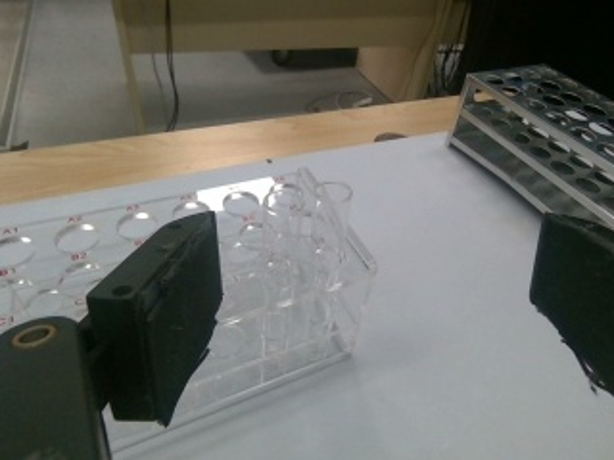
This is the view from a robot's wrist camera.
I'm trying to figure out how much farther back the spot at pixel (281, 25) is than the spot at pixel (156, 307). Any idea?
(A) 2.81 meters
(B) 5.77 meters
(C) 1.37 meters
(D) 11.86 meters
C
Range to the spot at pixel (438, 432)?
(A) 0.20 meters
(B) 0.10 meters
A
How far away from the viewer does the spot at pixel (83, 171) sit?
(A) 0.36 meters
(B) 0.51 meters
(C) 0.26 meters
A
How far away from the viewer does the spot at pixel (467, 374) sit?
(A) 0.11 meters
(B) 0.23 meters
(C) 0.46 meters
(D) 0.92 meters
B
In terms of depth, which comes first from the camera: the spot at pixel (317, 378) or the spot at pixel (517, 236)?
(A) the spot at pixel (517, 236)
(B) the spot at pixel (317, 378)
B
From the spot at pixel (517, 236), how far is the spot at pixel (438, 432)?
(A) 0.09 meters
(B) 0.18 meters
(C) 0.36 meters
(D) 0.74 meters
B
Kindly provide the distance between the spot at pixel (317, 378) and the spot at pixel (83, 171).
(A) 0.38 meters
(B) 0.27 meters
B
